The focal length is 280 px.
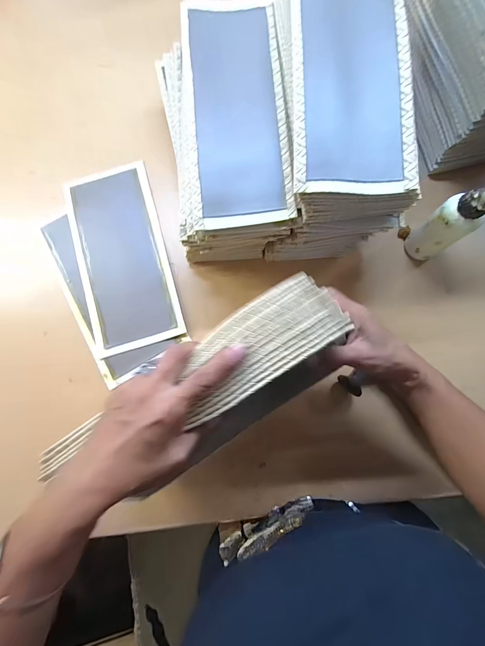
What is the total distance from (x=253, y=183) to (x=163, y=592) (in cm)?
71.1

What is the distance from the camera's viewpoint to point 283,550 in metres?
0.234

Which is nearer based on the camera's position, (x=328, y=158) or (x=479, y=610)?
(x=479, y=610)

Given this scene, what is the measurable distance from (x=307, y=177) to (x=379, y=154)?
7.0 centimetres

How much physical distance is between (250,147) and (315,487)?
412 mm

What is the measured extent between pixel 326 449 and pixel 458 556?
16.8cm

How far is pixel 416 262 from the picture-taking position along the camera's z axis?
0.398 m

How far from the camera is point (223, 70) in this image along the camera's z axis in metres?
0.312

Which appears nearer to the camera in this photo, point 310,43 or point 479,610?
point 479,610

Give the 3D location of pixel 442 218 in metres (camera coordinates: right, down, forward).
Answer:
(0.226, -0.118, 0.312)

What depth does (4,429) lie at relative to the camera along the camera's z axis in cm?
72.0

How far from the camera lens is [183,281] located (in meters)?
0.411

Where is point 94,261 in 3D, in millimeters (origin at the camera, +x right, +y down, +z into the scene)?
(-221, -93, 426)

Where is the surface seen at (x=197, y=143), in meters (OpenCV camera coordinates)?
(-0.047, -0.195, 0.303)

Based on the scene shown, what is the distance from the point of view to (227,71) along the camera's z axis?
31.2 centimetres

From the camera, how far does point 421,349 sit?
34.2 cm

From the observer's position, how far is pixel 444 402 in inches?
10.22

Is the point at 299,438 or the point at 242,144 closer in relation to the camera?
the point at 242,144

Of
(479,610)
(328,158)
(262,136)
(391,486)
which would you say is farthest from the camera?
(391,486)

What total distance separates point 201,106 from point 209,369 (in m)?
0.289

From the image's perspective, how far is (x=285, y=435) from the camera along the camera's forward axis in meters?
0.370

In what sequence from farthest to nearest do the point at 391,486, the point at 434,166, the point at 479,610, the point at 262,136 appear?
the point at 434,166 > the point at 391,486 > the point at 262,136 > the point at 479,610

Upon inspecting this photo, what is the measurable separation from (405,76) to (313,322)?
0.246 metres
